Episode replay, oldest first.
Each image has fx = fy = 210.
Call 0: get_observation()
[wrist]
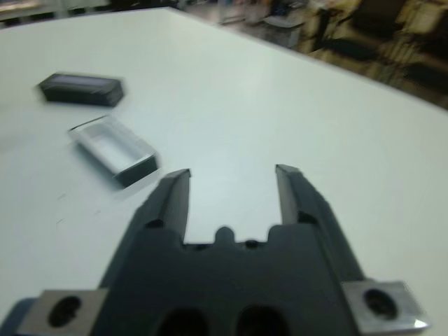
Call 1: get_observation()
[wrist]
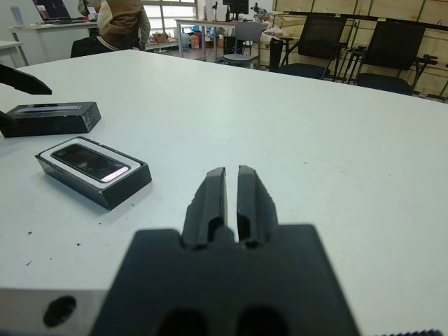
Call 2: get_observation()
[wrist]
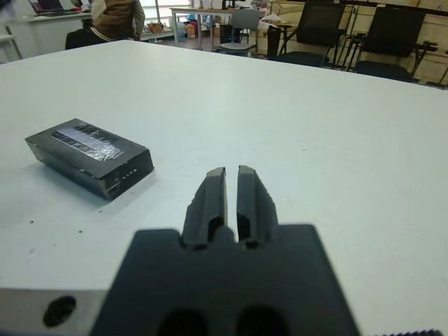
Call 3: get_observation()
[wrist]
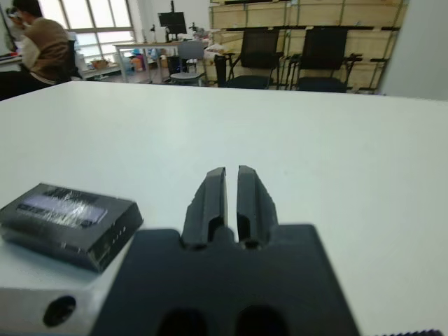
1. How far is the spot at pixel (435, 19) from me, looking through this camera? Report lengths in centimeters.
178.9 cm.
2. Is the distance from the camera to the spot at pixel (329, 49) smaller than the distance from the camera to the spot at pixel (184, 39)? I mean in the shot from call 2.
Yep.
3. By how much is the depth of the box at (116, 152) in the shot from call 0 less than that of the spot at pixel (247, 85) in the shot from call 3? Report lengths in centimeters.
210.0 cm.
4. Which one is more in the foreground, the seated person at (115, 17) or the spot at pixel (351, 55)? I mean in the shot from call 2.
The seated person at (115, 17).
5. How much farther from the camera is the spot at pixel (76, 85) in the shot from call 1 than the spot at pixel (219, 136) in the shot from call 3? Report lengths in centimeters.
10.5 cm.
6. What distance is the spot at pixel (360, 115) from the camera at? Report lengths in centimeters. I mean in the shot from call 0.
42.7 cm.
